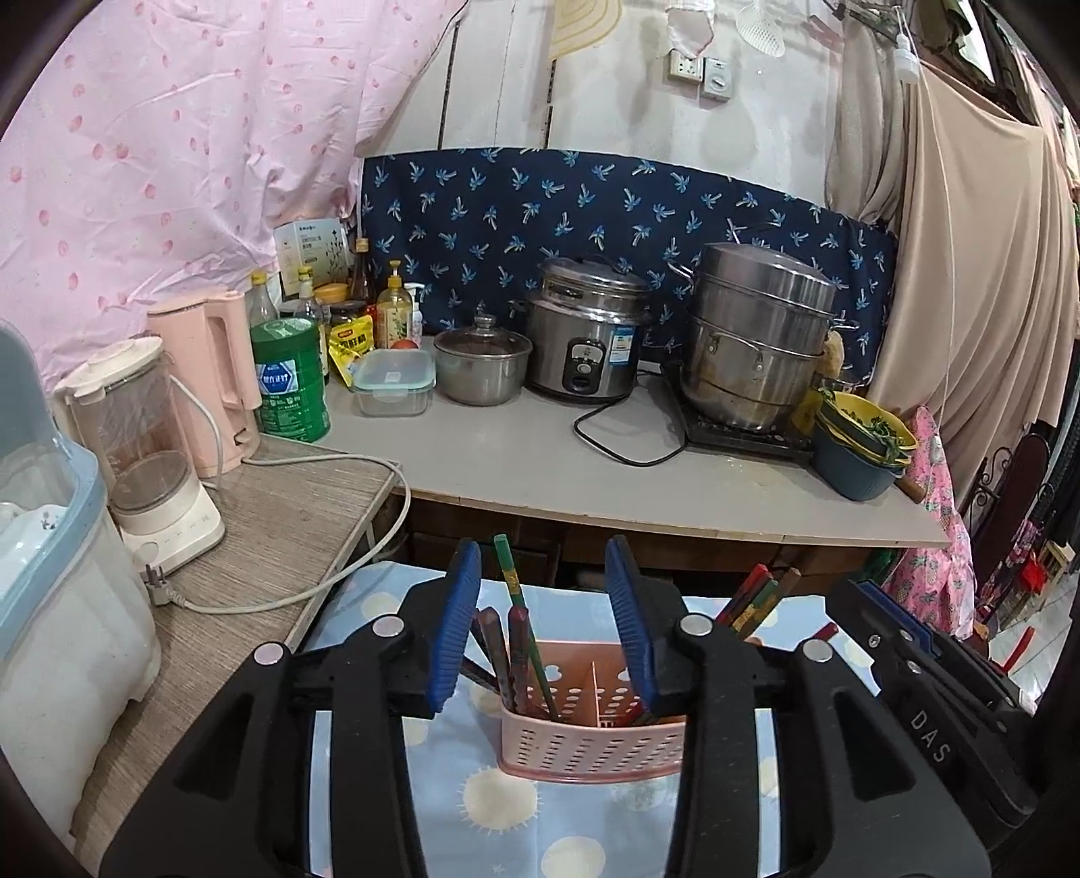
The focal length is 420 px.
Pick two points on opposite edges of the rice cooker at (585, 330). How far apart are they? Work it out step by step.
Actual size ~ 22.4 cm
Endpoints: (528, 317), (641, 344)
Size in the image = sqrt((641 - 528)**2 + (344 - 317)**2) = 116 px
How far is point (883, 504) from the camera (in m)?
0.621
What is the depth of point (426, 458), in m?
0.604
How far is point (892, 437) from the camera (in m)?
0.524
